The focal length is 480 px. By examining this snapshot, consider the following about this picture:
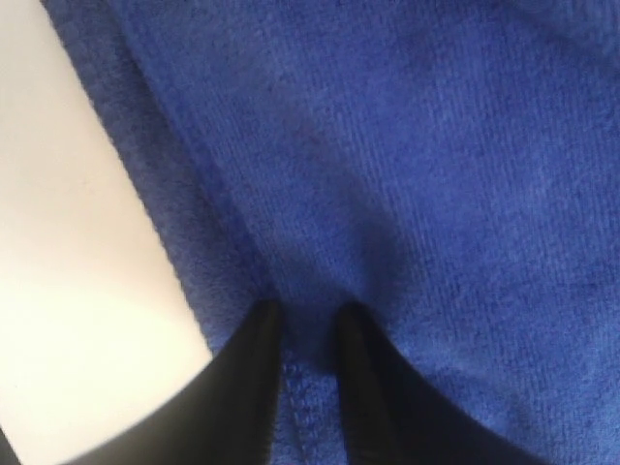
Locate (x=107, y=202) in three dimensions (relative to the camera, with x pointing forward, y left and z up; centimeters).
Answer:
(12.0, 5.0, 0.3)

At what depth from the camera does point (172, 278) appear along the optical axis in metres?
0.12

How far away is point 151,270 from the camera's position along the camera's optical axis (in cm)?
12.4

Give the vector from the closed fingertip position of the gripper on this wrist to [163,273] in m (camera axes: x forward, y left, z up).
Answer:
(0.003, 0.037, 0.017)

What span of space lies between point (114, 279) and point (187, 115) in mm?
53

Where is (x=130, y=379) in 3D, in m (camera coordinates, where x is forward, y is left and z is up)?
(0.134, 0.050, -0.046)

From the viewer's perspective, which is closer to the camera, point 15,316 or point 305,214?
point 305,214

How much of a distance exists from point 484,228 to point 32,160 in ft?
0.36

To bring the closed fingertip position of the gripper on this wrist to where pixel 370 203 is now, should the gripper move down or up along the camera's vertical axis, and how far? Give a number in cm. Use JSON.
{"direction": "up", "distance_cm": 3.4}

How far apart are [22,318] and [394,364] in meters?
0.11

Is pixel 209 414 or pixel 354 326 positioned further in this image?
pixel 354 326

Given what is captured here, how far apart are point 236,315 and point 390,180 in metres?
0.05

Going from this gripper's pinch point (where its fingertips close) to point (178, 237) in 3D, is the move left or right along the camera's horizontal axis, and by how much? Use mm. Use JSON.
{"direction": "left", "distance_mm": 29}

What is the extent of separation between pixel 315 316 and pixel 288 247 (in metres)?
0.02

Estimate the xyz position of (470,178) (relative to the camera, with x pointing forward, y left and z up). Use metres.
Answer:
(0.101, -0.034, 0.007)

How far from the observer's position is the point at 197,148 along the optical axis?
3.98 inches

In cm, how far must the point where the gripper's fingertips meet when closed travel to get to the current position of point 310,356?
0.6

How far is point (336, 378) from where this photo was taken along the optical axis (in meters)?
0.12

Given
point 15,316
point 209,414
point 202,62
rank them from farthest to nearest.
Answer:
point 15,316, point 202,62, point 209,414

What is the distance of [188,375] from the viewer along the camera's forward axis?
13.2cm

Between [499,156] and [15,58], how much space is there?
11.1cm

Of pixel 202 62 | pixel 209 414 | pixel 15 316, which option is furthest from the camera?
pixel 15 316

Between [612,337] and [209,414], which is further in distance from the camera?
[612,337]

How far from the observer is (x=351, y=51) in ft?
0.31

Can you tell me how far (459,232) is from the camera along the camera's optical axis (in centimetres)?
10.3

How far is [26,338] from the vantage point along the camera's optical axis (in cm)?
13.8

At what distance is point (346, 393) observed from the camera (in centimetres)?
10.0
